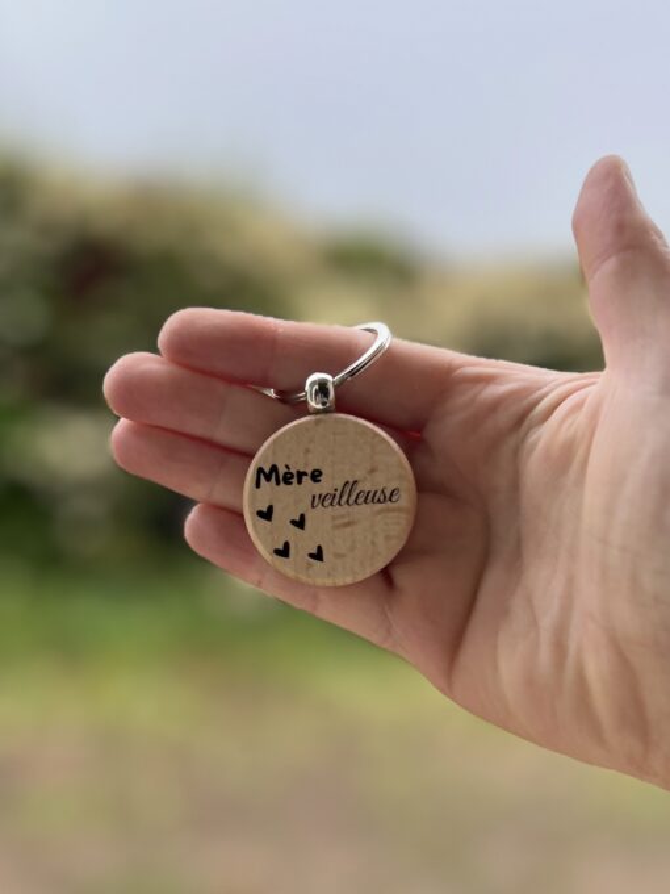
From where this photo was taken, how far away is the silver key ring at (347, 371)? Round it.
Approximately 15 in.
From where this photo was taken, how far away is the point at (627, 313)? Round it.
Approximately 13 in.
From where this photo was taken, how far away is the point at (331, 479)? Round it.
Approximately 15 in.
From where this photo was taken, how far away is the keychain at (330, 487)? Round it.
Approximately 15 in.
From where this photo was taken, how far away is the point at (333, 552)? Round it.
Approximately 15 in.
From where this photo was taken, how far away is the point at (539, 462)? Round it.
Approximately 14 in.
